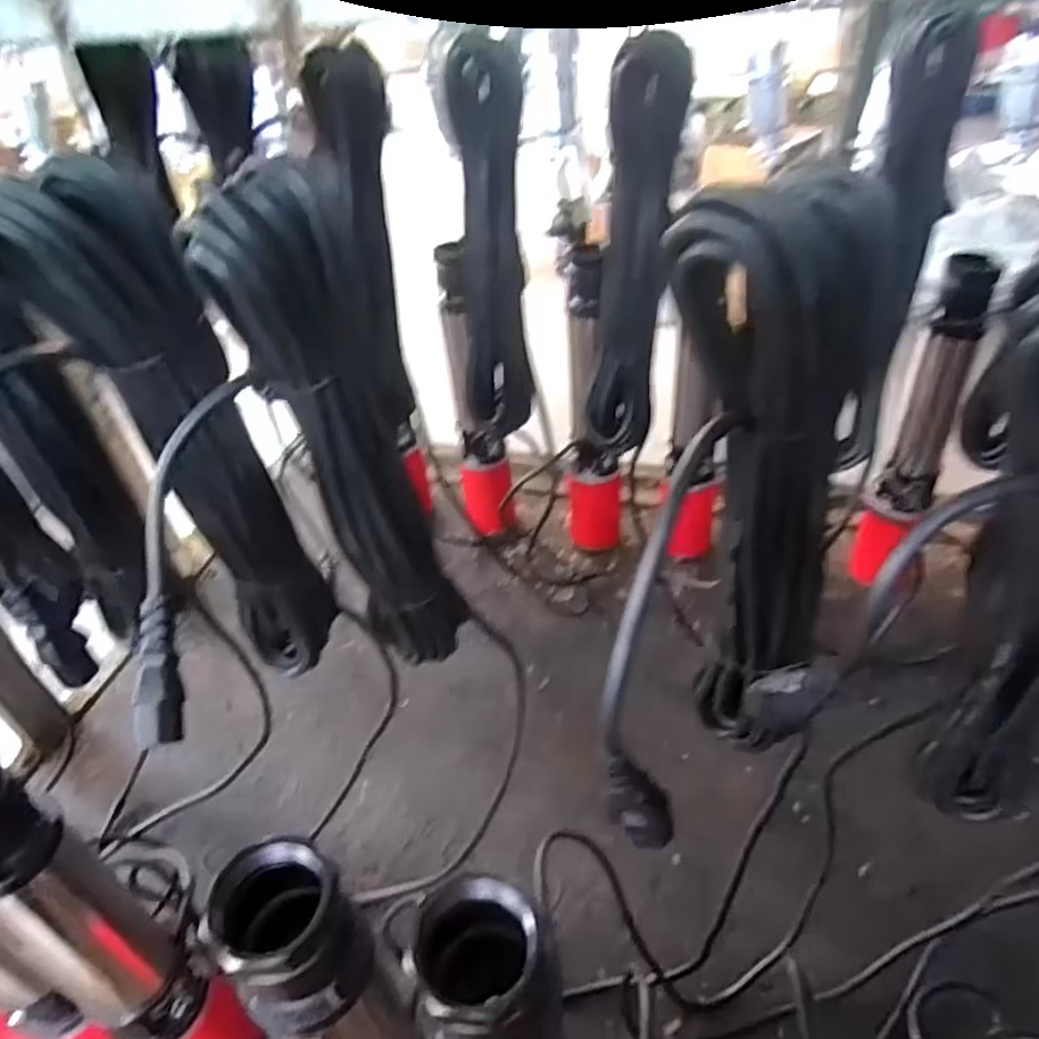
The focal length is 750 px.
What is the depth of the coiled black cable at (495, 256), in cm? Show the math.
Edge pixels: (483, 35), (495, 433)
Physical span ≈ 36.3 cm
Span in pixels = √((495 − 483)² + (433 − 35)²) = 398 px
Distance from the camera = focal length × physical span / span in pixels = 750 × 36.3 / 398 = 68.4 cm
